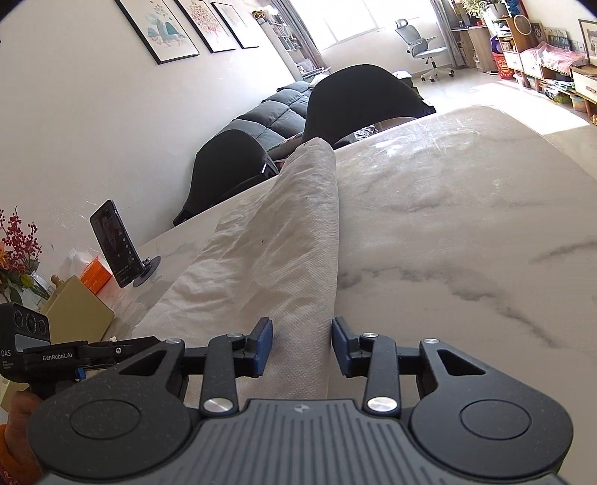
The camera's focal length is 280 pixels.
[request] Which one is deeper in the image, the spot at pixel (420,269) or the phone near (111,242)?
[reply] phone near (111,242)
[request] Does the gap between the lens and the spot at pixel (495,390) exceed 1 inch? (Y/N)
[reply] Y
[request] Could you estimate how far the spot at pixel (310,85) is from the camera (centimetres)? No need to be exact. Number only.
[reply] 293
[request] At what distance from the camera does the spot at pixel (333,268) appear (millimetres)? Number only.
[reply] 178
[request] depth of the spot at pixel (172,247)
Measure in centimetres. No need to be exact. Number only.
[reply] 55
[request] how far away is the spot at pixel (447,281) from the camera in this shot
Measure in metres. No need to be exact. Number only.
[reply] 0.17
